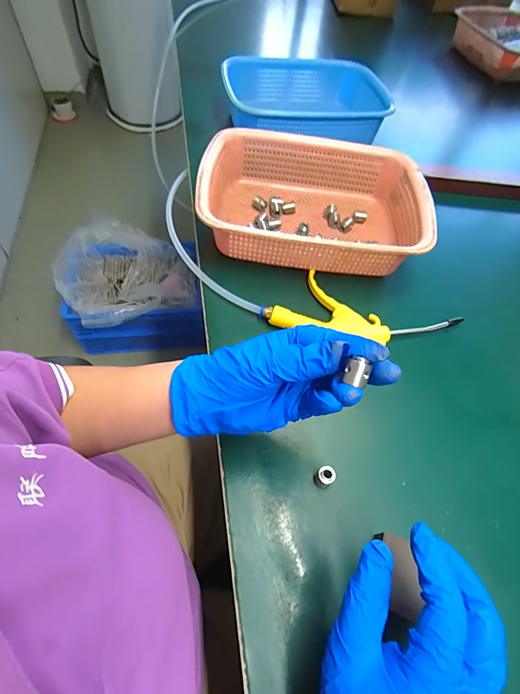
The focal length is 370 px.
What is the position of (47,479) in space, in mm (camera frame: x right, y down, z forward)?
(-125, 78, 216)

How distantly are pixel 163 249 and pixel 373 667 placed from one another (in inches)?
47.29

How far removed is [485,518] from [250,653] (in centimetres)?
23.6

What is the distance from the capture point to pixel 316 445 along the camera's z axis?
360mm

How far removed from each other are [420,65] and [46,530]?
151.1 cm

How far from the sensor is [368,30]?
3.637 ft

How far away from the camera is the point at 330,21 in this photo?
1.092 m

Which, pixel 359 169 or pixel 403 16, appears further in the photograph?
pixel 403 16

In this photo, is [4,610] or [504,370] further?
[504,370]

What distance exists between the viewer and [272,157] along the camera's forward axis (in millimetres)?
542

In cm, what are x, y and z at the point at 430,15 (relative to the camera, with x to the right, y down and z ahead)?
(51.1, -99.1, 109.8)

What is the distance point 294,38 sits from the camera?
1208 mm

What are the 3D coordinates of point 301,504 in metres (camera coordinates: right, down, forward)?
(0.037, 0.141, 0.329)

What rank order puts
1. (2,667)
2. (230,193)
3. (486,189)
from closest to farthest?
(2,667) < (230,193) < (486,189)

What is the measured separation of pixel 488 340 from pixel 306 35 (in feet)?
4.111

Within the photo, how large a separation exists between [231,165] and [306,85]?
330mm

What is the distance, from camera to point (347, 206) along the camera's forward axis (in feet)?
1.888

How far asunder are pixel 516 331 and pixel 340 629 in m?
0.409

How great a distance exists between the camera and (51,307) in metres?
1.405

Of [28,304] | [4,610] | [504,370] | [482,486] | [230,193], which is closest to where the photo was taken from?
[4,610]

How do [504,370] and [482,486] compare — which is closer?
[482,486]

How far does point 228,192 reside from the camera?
1.772 feet

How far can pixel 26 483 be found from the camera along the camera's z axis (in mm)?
205
